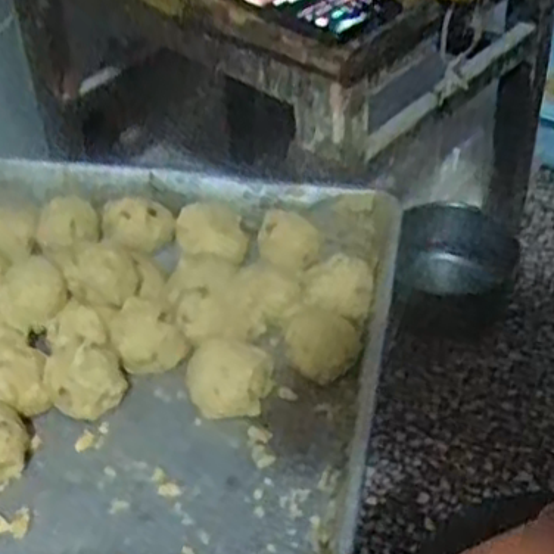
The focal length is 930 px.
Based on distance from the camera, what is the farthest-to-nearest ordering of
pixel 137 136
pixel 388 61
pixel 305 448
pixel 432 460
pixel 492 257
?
1. pixel 137 136
2. pixel 492 257
3. pixel 432 460
4. pixel 388 61
5. pixel 305 448

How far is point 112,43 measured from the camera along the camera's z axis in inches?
51.54

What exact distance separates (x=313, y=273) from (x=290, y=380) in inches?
3.41

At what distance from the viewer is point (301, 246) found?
68.4 centimetres

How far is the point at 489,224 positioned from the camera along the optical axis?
1.104m

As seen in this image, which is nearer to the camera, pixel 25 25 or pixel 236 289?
pixel 236 289

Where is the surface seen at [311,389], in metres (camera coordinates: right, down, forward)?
(0.023, 0.075, 0.612)

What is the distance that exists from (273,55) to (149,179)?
0.138 m

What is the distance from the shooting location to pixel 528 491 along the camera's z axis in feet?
2.852

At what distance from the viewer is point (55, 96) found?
95.5 cm

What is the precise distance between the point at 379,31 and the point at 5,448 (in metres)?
0.385

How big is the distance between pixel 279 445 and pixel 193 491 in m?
0.062

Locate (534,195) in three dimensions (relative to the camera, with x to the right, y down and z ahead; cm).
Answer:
(33.0, -10.5, 118.7)

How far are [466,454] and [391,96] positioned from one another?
14.24 inches

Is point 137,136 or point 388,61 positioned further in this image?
point 137,136

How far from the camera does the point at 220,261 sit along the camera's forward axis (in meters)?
0.662

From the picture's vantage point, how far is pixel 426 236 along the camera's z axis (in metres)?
1.082

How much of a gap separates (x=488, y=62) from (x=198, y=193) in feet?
1.145

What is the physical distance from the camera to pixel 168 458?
0.577 metres

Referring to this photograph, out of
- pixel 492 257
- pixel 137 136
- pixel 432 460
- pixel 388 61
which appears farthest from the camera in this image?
pixel 137 136

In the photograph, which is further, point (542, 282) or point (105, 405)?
point (542, 282)

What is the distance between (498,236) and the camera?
1.117 metres

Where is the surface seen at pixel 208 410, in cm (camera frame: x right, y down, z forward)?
(-4.4, 8.5, 59.2)
